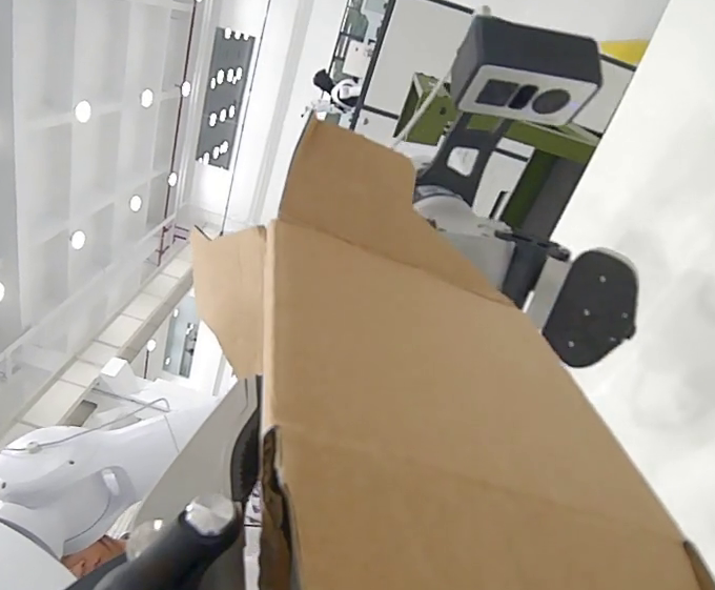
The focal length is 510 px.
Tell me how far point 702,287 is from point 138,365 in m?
6.395

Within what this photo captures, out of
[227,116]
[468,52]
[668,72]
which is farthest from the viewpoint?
[227,116]

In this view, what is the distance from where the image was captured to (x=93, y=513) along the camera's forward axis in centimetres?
50.8

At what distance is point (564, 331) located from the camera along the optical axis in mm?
271

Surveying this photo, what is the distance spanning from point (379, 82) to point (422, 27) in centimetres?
17.5

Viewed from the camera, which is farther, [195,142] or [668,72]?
[195,142]

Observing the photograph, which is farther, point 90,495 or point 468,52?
point 90,495

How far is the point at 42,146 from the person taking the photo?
4690mm

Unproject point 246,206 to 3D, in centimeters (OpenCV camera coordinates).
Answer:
(-147.0, -121.5, 663.1)

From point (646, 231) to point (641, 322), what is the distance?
8.1 centimetres

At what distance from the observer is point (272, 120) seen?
6333mm

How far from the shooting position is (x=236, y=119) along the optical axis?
647.4cm

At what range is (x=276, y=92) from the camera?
6.235 metres

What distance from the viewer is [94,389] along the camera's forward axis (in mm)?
5406

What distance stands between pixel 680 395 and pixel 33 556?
52.6 centimetres

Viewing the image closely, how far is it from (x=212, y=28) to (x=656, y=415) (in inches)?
277.89

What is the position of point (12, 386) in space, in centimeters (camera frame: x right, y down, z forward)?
(-378.1, 93.1, 491.3)

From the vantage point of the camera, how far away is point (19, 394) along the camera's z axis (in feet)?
16.550

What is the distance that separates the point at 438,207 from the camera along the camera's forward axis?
318 mm

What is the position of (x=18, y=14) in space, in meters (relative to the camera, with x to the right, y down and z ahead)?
(-2.843, -2.409, 4.030)

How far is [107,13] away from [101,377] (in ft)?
12.618

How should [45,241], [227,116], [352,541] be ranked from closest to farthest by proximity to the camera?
[352,541]
[45,241]
[227,116]

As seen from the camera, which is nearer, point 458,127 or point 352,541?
point 352,541
